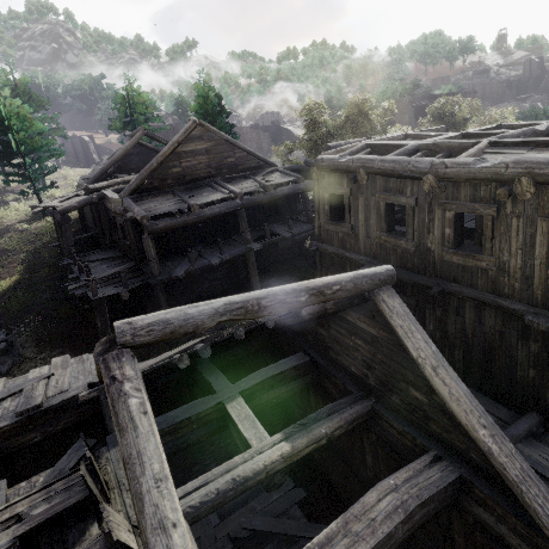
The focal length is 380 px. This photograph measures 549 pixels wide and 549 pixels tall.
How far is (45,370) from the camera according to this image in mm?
11760

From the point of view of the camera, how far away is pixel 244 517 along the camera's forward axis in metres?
11.7

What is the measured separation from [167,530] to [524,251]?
24.1ft

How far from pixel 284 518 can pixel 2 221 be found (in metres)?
32.2

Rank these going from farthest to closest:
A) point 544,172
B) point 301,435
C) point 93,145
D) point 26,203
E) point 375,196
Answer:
point 93,145
point 26,203
point 375,196
point 301,435
point 544,172

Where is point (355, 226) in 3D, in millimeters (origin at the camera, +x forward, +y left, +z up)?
(11275, -2464, 1501)

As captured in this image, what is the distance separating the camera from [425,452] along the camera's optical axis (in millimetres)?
7139

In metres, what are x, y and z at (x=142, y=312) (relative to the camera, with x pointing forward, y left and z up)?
(20.20, 6.53, -1.75)

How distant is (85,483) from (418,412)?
5.59 metres

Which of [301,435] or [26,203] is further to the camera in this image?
[26,203]

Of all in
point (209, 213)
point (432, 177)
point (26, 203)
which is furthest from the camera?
point (26, 203)

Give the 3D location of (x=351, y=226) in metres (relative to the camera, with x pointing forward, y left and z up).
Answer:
(11.33, -2.37, 1.51)

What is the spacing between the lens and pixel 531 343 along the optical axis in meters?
7.63

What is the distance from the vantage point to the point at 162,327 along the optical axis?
585cm

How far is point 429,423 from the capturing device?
278 inches

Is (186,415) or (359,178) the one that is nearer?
(186,415)

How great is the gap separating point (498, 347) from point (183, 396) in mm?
8330

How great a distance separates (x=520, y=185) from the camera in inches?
264

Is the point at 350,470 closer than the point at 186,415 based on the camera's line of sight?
No

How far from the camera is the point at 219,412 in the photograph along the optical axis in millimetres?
8923

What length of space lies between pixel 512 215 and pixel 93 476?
8.91m

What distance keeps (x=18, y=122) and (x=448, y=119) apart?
3231cm

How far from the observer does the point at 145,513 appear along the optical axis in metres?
4.61
